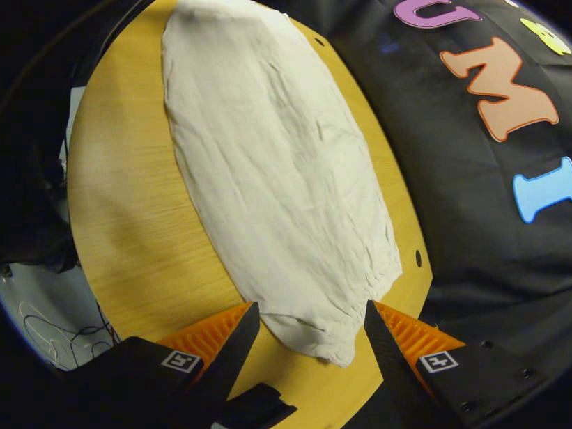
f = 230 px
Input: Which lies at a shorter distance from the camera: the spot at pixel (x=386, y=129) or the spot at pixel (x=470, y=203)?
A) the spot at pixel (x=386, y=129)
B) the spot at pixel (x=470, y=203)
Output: B)
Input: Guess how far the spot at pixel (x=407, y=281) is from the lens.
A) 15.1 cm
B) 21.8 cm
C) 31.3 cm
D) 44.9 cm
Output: D)
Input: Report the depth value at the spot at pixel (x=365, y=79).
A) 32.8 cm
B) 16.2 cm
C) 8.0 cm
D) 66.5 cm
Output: D)
